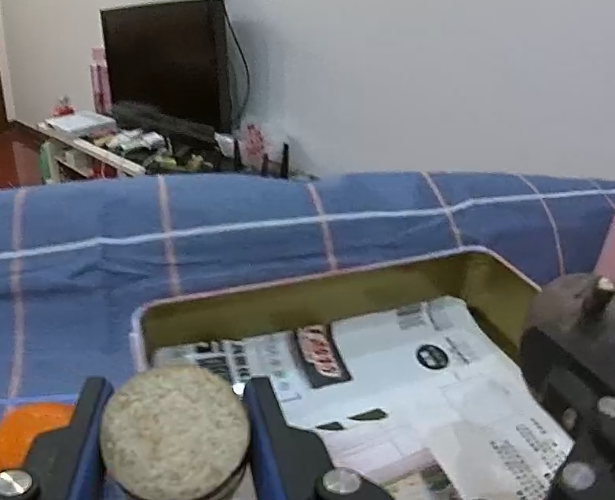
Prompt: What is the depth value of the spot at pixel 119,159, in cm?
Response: 155.5 centimeters

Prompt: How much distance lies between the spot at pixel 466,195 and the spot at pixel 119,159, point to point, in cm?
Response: 147.3 centimeters

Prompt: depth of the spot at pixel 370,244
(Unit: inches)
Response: 11.2 inches

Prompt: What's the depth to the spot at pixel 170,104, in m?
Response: 1.635 meters

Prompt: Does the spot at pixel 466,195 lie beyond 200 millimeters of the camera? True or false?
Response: true

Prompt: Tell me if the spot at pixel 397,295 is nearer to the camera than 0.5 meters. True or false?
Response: true

